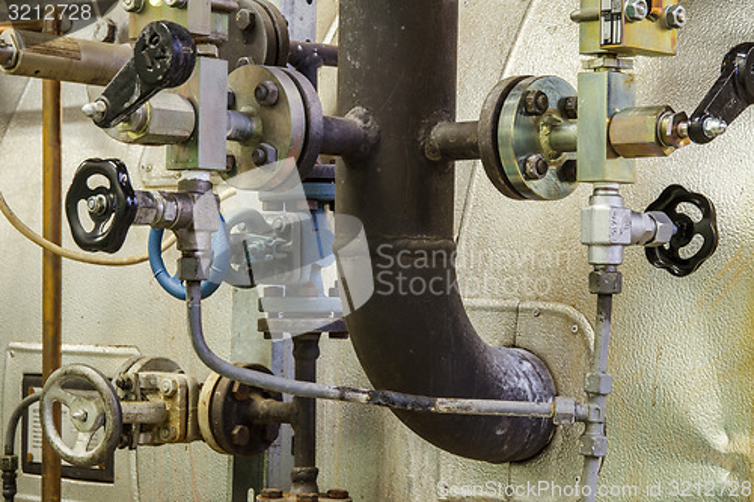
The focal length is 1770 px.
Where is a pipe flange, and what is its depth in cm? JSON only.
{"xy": [270, 128], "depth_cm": 165.9}
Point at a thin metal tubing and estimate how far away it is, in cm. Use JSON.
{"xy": [346, 392], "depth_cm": 165.7}
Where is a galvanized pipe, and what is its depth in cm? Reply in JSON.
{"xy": [596, 400], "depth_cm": 163.9}
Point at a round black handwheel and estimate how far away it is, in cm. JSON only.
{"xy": [101, 205], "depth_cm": 156.1}
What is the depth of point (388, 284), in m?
1.725
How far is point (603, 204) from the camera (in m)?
1.618
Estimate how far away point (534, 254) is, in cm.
189.6
